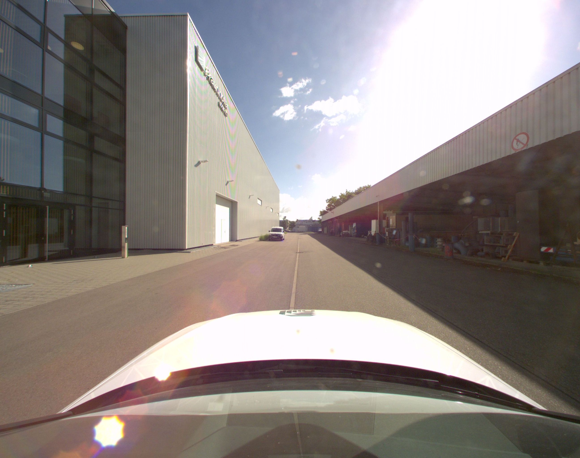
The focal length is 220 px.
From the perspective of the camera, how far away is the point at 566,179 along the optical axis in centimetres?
1493

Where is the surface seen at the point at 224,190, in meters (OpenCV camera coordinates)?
(-6.39, -3.42, 20.04)

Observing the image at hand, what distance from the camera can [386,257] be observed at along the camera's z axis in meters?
10.6

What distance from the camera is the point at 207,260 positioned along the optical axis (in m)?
10.1

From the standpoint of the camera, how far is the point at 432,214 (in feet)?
68.9

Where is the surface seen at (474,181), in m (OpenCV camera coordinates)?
(14.33, -3.63, 17.21)

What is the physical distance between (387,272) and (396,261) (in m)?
2.43

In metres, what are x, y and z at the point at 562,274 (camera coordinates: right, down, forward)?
(7.48, 1.29, 6.04)

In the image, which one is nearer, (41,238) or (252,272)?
(252,272)

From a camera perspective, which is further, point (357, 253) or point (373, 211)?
point (373, 211)

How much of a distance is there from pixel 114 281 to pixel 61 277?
6.53ft

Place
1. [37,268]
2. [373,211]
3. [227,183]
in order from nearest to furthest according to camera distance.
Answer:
[37,268] → [227,183] → [373,211]

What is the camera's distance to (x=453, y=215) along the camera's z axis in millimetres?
20911

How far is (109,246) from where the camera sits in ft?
43.9

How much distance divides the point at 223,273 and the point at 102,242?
445 inches

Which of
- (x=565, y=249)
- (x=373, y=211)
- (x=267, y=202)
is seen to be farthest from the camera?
(x=267, y=202)

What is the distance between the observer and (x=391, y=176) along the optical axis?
17.5m

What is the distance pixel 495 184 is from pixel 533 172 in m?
3.57

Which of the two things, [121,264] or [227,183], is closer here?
[121,264]

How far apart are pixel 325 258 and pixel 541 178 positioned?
16.8m

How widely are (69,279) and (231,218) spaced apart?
18.3 meters

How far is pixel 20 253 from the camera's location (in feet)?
27.6

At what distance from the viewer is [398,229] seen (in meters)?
18.8
